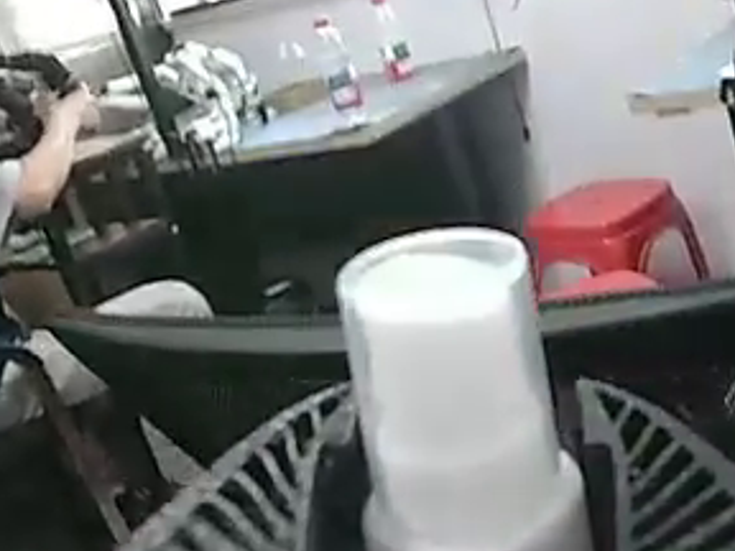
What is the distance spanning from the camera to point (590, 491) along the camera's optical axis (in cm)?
11.6

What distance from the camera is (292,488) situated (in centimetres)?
11.0

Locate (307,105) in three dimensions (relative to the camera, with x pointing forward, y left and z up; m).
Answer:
(2.447, 0.126, 0.356)

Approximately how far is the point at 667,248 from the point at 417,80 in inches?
24.44

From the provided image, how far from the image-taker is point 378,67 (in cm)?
253.3

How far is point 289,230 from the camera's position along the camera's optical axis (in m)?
2.397

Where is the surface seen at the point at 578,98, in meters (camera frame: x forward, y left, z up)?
(2.272, -0.419, 0.355)

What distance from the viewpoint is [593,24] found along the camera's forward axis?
7.150ft

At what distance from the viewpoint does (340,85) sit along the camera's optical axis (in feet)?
7.851

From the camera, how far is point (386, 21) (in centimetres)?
246.8

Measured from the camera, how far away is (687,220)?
2128 mm

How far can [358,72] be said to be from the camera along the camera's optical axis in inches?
100.87

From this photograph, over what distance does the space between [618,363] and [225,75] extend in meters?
2.104

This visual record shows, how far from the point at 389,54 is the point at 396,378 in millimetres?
2422

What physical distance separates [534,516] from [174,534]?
34 millimetres

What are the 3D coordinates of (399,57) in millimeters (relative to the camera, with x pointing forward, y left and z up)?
(2476, -67, 469)
